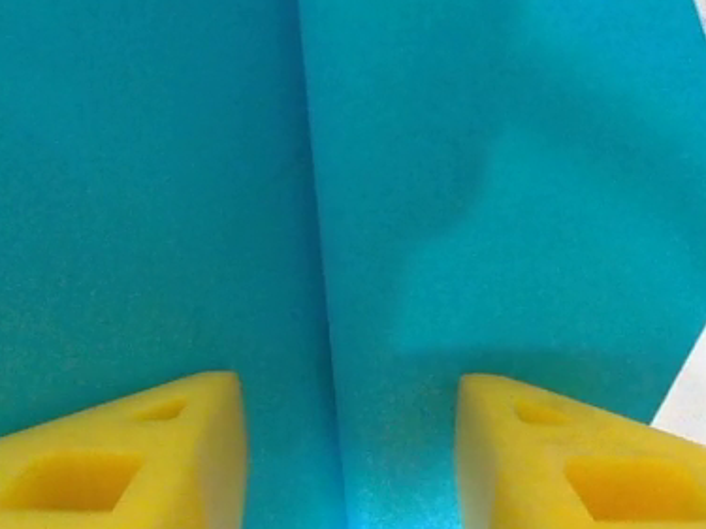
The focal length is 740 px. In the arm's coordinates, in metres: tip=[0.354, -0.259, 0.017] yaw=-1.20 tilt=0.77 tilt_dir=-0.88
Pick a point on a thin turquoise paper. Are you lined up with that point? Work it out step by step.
Thin turquoise paper: at (78, 223)
Going straight down, the gripper lands at: (340, 405)
Error right in the image ≈ -0.029 m
Error up in the image ≈ 0.030 m
Image right, in the arm's axes = (cos(yaw), sin(yaw)) = (cos(-1.20), sin(-1.20)) = (0.362, -0.932)
Image up, in the arm's axes = (-sin(yaw), cos(yaw)) = (0.932, 0.362)
Move = error right × image right + error up × image up = -0.029 × (0.362, -0.932) + 0.030 × (0.932, 0.362) = (0.017, 0.038) m
Goal = tip + move = (0.354, -0.259) + (0.017, 0.038) = (0.371, -0.221) m
Length of the move = √(0.017² + 0.038²) = 0.042 m
Lined up (within 0.02 m)? 0.042 ≥ 0.02, so no
